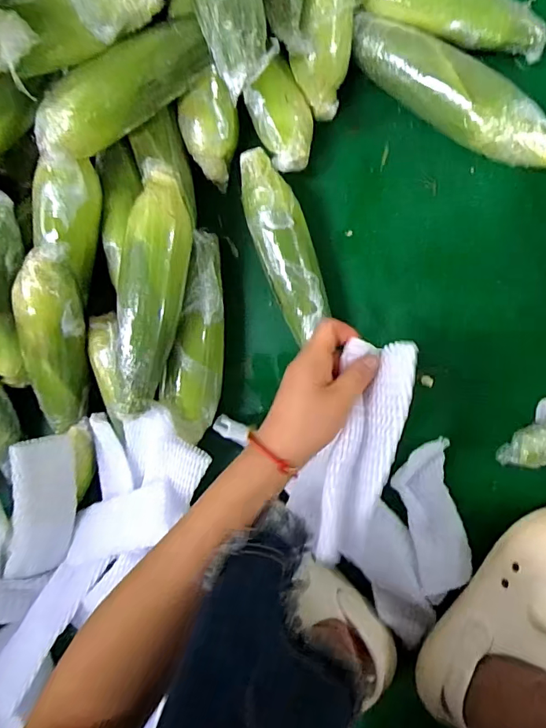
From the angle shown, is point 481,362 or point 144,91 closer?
point 144,91

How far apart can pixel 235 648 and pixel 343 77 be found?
0.538 metres

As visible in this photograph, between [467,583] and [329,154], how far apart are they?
504 mm

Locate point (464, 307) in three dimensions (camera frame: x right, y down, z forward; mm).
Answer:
(222, -66, 511)

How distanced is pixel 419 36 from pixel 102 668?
0.597 metres

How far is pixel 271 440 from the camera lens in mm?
346

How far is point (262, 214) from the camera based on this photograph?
1.579ft

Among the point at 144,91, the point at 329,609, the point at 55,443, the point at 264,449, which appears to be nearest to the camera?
the point at 264,449

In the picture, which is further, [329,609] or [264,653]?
[329,609]

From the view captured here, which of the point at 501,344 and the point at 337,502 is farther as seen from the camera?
the point at 501,344

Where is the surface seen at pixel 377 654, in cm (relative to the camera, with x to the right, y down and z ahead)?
(11.1, 30.4, 48.8)

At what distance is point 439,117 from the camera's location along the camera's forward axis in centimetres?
46.0

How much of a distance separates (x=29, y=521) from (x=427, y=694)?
18.26 inches

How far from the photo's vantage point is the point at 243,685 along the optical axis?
33.9 centimetres

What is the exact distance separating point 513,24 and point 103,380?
579mm

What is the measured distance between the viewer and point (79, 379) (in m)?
0.548

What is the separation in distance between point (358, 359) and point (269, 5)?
1.105 ft

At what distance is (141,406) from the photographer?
47.5cm

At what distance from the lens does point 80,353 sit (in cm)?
52.4

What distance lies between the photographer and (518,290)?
0.502 m

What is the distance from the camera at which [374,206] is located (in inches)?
20.20

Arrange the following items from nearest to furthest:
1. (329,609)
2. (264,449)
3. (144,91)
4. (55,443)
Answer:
(264,449) < (144,91) < (329,609) < (55,443)

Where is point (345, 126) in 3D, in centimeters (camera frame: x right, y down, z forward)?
(8.4, -27.4, 50.8)
